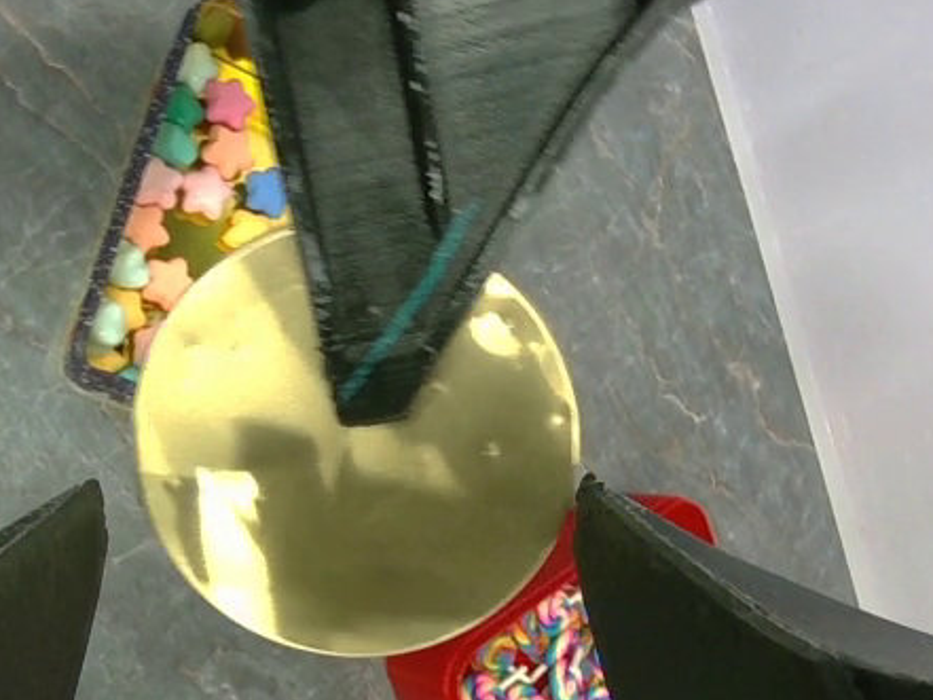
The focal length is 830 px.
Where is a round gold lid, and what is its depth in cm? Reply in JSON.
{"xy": [345, 542], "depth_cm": 15.1}
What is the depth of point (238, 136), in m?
0.372
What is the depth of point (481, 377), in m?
0.149
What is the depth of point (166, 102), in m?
0.323
